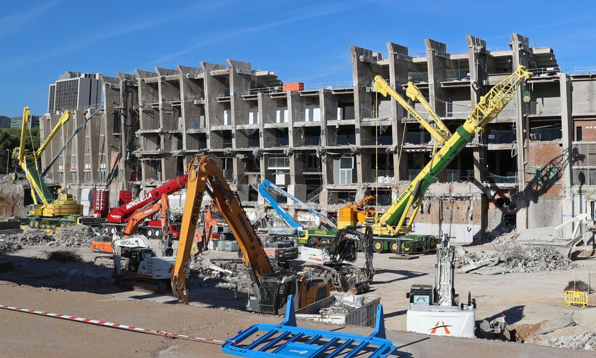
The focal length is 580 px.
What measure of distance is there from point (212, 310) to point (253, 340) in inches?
147

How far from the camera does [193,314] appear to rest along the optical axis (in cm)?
1491

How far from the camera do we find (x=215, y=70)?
60.4 metres

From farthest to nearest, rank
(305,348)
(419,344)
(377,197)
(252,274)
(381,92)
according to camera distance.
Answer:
(377,197) > (381,92) > (252,274) > (419,344) > (305,348)

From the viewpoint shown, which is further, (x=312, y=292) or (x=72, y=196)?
(x=72, y=196)

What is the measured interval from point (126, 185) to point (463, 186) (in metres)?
40.5

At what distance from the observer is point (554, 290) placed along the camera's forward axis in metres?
24.9

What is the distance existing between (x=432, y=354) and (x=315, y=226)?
107ft

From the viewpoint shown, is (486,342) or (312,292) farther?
(312,292)

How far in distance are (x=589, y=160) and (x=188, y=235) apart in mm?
34028

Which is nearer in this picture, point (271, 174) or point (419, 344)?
point (419, 344)

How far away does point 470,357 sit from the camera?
11.2 meters

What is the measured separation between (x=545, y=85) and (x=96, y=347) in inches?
1650

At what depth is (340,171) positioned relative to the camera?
5316 cm

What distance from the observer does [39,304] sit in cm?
1659

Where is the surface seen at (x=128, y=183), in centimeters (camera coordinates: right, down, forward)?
(-1987, 56, 6850)

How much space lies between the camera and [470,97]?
46906mm

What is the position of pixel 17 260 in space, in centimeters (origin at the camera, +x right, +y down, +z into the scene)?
(-1580, 458, 3294)

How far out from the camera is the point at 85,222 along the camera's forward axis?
4894 cm

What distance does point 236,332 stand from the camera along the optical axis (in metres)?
13.0

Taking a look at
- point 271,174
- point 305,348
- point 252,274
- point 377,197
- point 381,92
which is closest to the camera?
point 305,348

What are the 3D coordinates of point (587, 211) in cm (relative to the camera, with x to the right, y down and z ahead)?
(2029, 230, 4091)

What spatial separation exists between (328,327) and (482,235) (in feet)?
111
